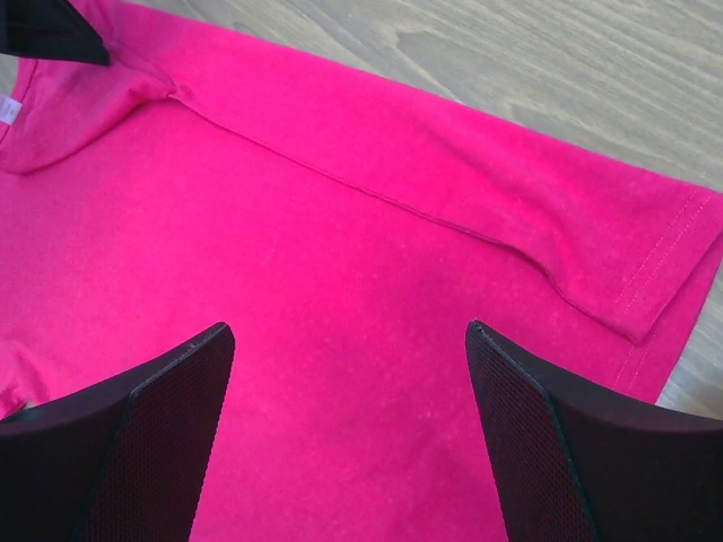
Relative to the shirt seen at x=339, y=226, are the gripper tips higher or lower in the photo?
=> lower
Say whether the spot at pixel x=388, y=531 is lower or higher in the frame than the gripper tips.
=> lower
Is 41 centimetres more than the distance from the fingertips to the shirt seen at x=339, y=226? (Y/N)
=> Y
